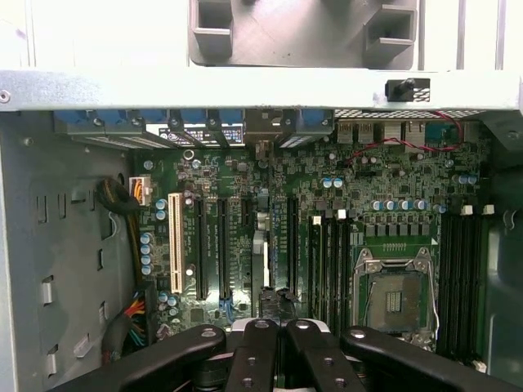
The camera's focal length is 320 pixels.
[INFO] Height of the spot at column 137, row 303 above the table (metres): 0.02
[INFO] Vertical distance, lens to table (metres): 0.29
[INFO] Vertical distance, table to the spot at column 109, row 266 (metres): 0.04
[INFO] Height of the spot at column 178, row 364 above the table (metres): 0.20
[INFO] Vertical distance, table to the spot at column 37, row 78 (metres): 0.16
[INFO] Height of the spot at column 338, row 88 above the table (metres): 0.16
